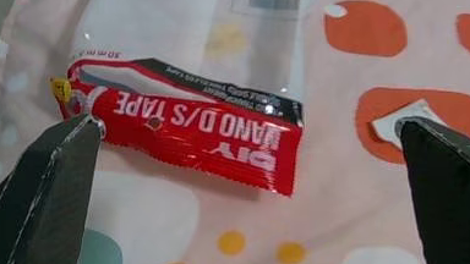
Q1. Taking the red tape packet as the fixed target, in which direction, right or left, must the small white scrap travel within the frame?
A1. left

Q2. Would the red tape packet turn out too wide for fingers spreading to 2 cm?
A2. yes

